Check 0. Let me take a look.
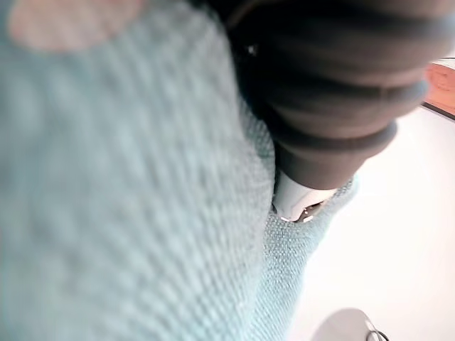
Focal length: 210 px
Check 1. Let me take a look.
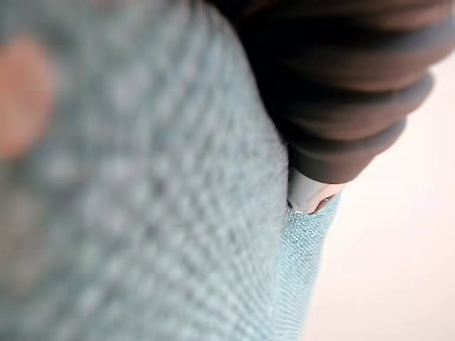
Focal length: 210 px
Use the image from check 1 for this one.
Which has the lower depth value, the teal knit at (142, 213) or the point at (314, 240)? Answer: the teal knit at (142, 213)
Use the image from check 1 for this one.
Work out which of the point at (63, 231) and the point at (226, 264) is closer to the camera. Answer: the point at (63, 231)
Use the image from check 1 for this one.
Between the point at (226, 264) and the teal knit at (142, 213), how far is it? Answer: approximately 1.2 in
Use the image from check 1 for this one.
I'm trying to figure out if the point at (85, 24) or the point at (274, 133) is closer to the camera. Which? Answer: the point at (85, 24)
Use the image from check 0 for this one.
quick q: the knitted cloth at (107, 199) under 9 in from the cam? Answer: yes
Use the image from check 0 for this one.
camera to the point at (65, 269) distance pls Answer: approximately 2.5 in
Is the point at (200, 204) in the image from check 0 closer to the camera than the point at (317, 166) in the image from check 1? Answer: no
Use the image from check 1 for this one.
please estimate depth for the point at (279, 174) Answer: approximately 3.0 in
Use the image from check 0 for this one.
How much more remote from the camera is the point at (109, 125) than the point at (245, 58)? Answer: approximately 1.1 in
